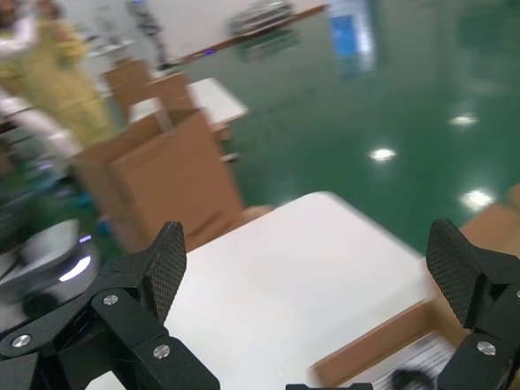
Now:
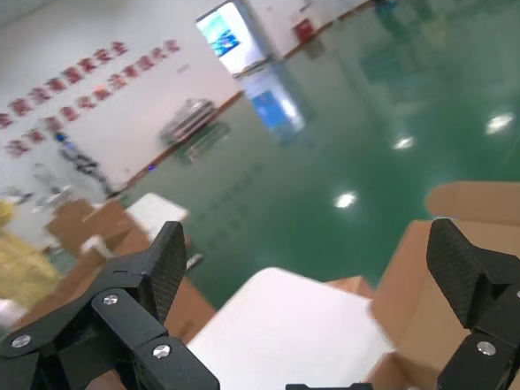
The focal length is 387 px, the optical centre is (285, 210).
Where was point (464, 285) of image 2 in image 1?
on the gripper
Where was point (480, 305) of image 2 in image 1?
on the gripper
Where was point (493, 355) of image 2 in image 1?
on the gripper
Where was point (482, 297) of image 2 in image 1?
on the gripper
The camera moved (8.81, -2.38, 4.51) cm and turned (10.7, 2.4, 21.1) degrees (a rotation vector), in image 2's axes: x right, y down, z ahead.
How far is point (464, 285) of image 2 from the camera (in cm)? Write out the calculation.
Same point in image 1: it moves with the camera, so can't triangulate
Depth by eye ≈ 12.0 cm
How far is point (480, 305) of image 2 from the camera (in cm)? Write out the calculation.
Same point in image 1: it moves with the camera, so can't triangulate
Depth by eye ≈ 11.4 cm
